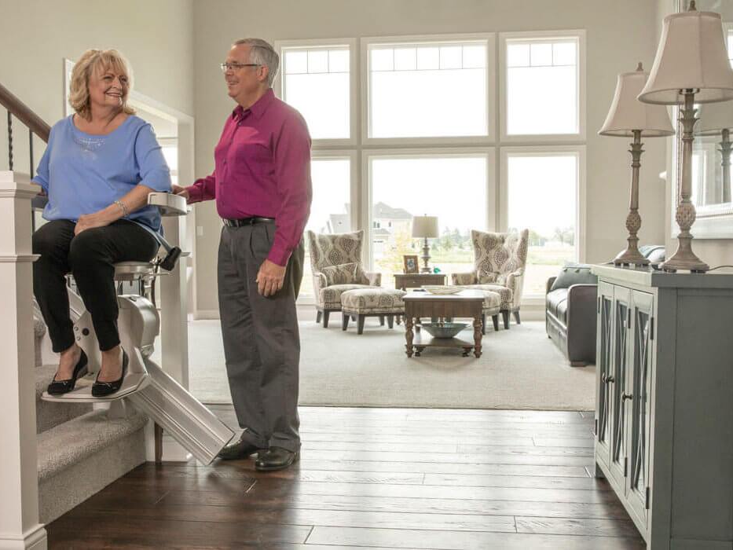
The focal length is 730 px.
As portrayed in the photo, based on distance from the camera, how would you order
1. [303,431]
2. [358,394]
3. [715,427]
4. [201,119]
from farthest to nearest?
[201,119] > [358,394] > [303,431] > [715,427]

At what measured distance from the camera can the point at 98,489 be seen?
2582mm

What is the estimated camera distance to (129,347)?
8.64ft

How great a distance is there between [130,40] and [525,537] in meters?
6.70

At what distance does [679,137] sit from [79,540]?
2450 millimetres

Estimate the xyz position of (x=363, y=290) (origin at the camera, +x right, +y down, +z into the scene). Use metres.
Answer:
(-0.03, 0.16, 7.56)

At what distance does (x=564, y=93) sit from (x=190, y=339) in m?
5.20

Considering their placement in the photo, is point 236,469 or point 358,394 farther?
point 358,394

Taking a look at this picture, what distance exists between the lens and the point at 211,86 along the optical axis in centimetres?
912

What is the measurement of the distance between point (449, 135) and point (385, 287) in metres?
2.01

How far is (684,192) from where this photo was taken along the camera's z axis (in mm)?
2152

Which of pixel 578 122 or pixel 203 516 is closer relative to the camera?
pixel 203 516

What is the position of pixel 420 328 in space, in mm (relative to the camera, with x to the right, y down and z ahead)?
(492, 488, 6625)

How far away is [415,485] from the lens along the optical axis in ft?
8.70

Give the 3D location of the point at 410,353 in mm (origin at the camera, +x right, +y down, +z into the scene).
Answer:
(350, 622, 5810)

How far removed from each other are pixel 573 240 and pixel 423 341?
11.2 ft

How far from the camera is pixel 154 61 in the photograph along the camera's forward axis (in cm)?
794

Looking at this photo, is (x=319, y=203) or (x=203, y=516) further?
(x=319, y=203)

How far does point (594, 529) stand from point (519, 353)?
380 centimetres

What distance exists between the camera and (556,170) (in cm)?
875

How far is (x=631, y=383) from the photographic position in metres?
2.22

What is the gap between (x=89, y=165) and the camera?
2.47m

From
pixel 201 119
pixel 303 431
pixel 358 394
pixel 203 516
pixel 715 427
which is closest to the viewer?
pixel 715 427
